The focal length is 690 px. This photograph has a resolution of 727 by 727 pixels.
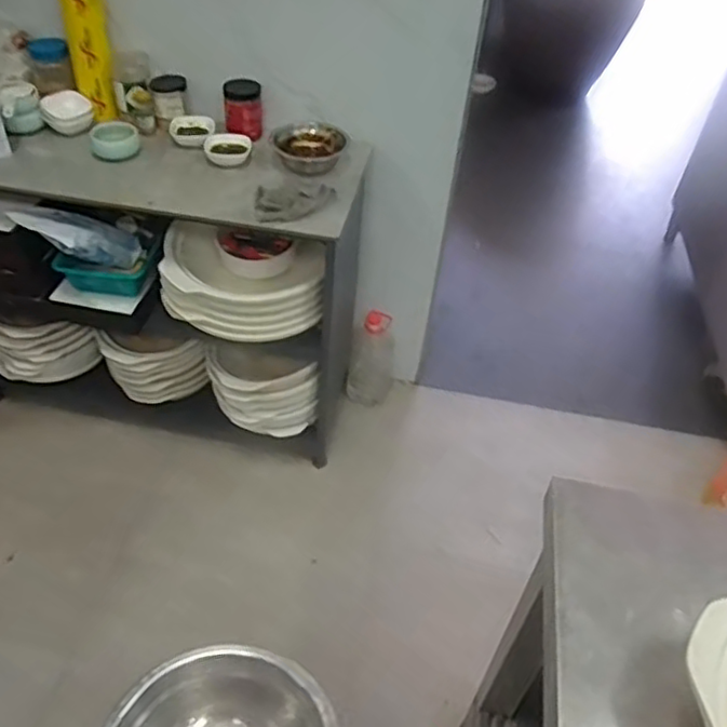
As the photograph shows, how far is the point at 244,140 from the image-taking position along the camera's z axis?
156.3cm

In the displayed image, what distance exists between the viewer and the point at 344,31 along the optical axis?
1513mm

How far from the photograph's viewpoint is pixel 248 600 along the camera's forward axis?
5.631 feet

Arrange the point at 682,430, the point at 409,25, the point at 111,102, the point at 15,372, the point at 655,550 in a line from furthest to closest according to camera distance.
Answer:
the point at 682,430, the point at 15,372, the point at 111,102, the point at 409,25, the point at 655,550

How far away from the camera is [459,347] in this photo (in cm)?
221.3

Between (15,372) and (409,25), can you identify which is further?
(15,372)

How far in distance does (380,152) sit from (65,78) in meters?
0.786

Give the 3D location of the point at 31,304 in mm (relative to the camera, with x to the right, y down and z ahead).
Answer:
(-838, -150, 1709)

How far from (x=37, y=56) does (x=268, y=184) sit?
65.7 cm

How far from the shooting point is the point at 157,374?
1.825 m

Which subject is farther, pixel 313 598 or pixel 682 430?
pixel 682 430

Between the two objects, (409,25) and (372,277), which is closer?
(409,25)

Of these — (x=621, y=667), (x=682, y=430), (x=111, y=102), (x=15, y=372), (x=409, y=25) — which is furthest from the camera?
(x=682, y=430)

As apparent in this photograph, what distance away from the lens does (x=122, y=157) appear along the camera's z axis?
154.2cm

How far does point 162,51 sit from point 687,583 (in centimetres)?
146.0

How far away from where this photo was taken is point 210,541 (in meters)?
1.801

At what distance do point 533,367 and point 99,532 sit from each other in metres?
1.376

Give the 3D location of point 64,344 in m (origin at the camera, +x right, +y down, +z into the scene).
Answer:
(-0.805, -0.053, 1.826)

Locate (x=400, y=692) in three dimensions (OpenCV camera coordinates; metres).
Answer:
(0.078, 0.710, 1.519)

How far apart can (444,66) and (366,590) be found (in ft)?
4.082

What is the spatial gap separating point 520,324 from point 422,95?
3.312 feet

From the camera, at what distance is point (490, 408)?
7.042 ft

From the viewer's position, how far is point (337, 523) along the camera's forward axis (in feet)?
6.018
